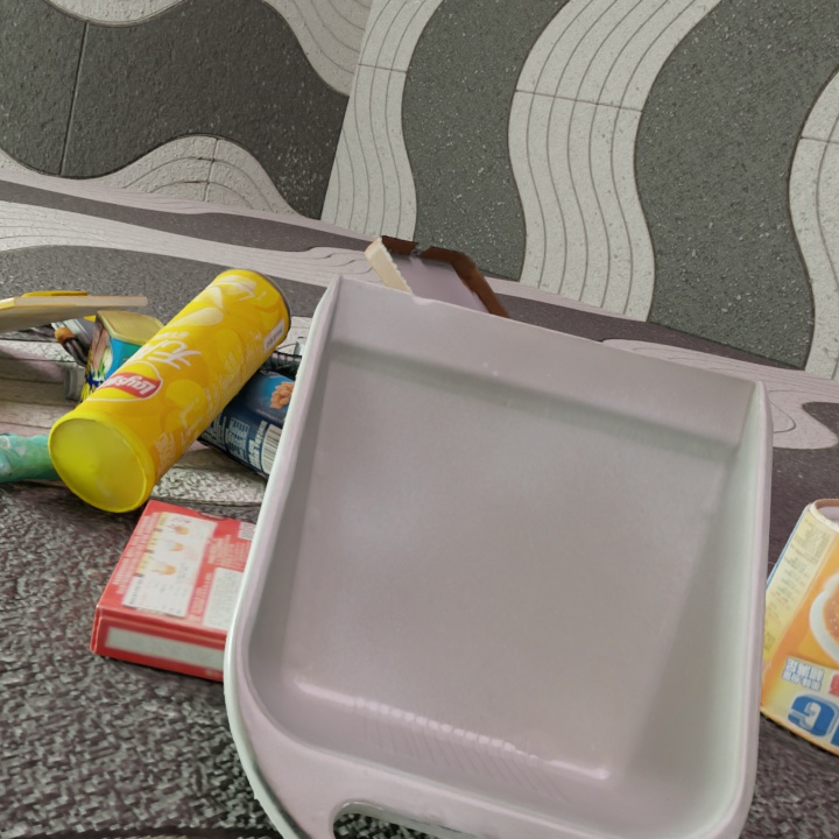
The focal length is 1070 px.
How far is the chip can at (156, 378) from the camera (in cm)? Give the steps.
Edge pixels: (275, 285), (70, 491)
Physical size parallel to the image plane ≈ 19.4 cm
Size in pixels = √((275 − 70)² + (491 − 285)²) = 291 px
Depth = focal length × physical size / size in pixels = 1070 × 19.4 / 291 = 71.3 cm
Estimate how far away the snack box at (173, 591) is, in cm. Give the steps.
Edge pixels: (187, 507), (152, 667)
Physical size parallel to the image plane ≈ 8.6 cm
Size in pixels = √((187 − 152)² + (667 − 507)²) = 164 px
Depth = focal length × physical size / size in pixels = 1070 × 8.6 / 164 = 56.1 cm
